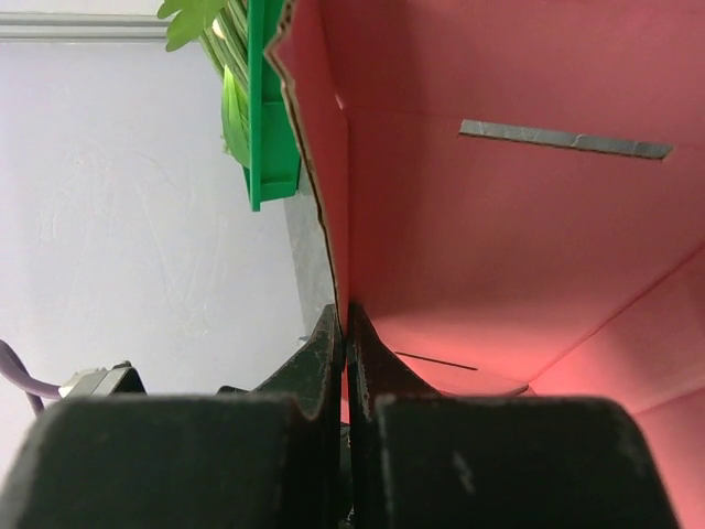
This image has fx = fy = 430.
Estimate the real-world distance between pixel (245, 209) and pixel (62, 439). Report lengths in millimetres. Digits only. 729
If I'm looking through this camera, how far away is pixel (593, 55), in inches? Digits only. 2.9
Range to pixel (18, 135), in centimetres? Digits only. 64.9
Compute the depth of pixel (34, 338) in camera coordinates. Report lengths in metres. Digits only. 0.642
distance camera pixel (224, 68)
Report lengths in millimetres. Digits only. 464
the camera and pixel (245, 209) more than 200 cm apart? No.
